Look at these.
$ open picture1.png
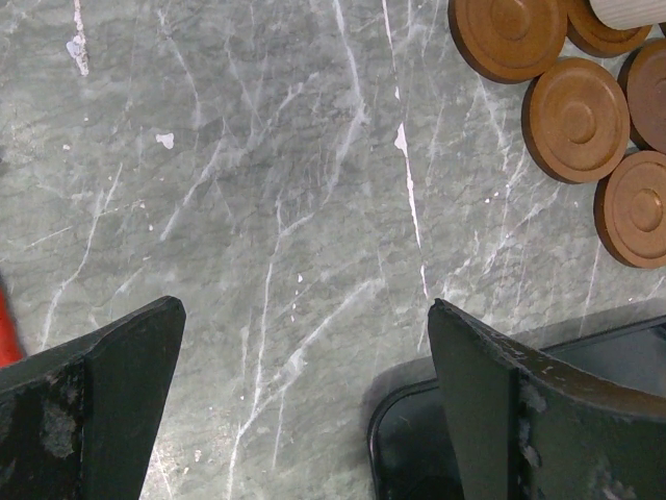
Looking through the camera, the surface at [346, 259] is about 34.7 cm away.
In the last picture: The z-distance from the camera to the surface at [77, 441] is 8.2 cm.
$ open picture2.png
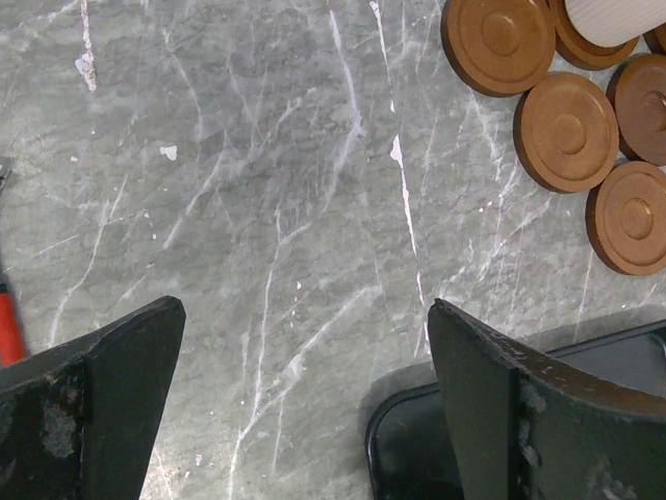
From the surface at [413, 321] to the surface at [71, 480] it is 31.3 cm.
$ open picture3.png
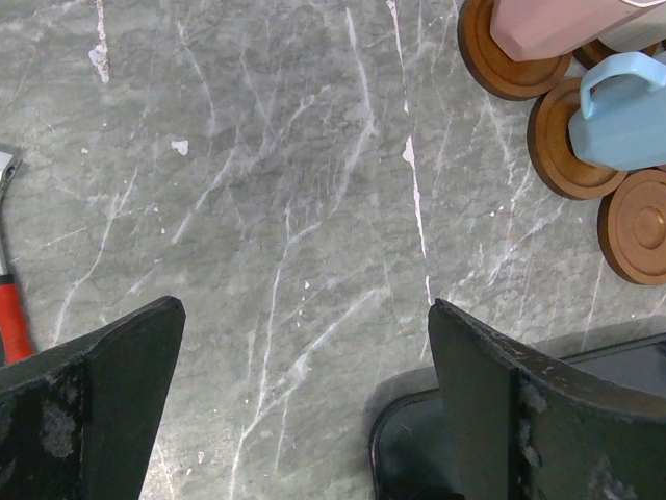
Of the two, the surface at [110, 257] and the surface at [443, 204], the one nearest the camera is the surface at [110, 257].
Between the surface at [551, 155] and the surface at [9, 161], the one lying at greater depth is the surface at [551, 155].
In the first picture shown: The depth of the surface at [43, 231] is 28.7 cm.
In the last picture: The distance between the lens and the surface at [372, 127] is 36.1 cm.
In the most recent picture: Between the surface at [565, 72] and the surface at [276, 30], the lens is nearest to the surface at [276, 30].
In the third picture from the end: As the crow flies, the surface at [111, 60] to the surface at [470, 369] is 30.8 cm.
